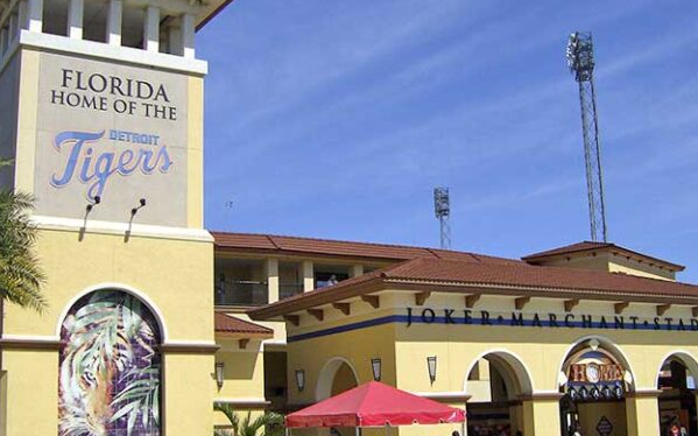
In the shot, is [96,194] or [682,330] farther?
[682,330]

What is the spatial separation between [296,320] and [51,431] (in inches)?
396

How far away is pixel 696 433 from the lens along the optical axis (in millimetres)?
33373

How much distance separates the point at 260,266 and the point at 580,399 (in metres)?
14.2

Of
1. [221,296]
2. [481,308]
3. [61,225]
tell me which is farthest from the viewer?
[221,296]

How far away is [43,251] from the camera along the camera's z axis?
68.1 feet

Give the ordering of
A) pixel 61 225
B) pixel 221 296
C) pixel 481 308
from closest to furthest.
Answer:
1. pixel 61 225
2. pixel 481 308
3. pixel 221 296

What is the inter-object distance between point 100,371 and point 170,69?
7024mm

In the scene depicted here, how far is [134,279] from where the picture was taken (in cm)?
2170

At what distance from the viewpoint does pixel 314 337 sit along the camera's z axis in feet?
92.7

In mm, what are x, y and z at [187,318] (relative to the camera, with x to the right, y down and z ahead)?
(-3616, 2253, 22200)

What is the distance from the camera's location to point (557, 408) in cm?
2691

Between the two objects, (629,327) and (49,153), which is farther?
(629,327)

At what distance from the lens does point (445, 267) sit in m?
27.2

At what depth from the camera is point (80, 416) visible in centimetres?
2081

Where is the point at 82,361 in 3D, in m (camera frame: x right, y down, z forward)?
(-5.63, 3.04, 21.05)

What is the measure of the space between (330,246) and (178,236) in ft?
58.1

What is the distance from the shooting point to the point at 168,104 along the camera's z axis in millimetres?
22825

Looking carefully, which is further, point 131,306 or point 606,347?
point 606,347

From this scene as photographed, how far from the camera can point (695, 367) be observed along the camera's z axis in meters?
30.9

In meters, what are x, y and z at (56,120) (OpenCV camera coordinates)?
(-6.29, -2.09, 21.47)

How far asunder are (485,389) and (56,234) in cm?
1943

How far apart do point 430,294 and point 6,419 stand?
10.3 m
